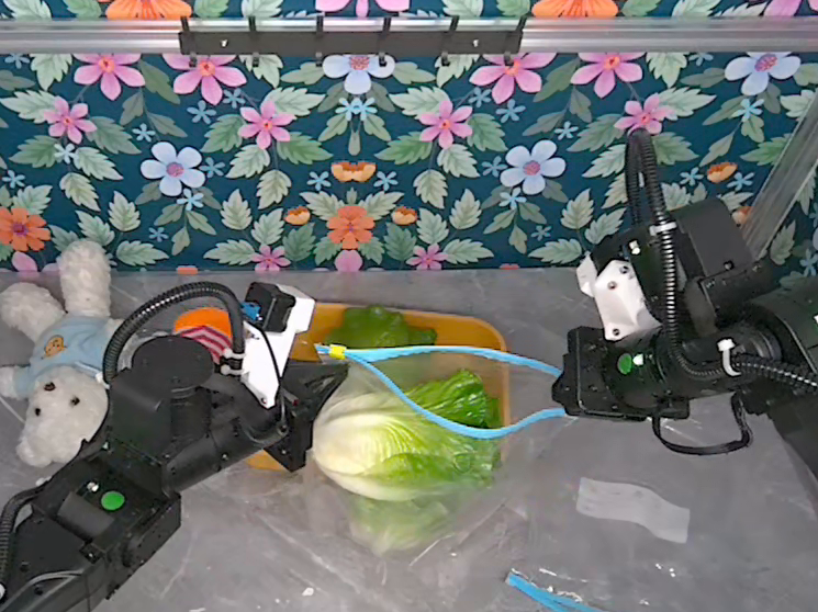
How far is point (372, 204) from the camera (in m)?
1.16
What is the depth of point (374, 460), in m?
0.73
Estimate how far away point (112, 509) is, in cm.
54.5
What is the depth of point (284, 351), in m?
0.62
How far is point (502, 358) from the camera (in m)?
0.70
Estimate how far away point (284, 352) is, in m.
0.62
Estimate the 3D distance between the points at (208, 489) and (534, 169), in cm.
62.5
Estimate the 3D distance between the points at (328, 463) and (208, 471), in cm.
18.3
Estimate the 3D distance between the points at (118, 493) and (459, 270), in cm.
81.1
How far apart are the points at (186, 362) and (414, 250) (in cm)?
73.9
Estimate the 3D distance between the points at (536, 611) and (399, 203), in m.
0.58
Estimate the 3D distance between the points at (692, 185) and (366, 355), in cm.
71.5
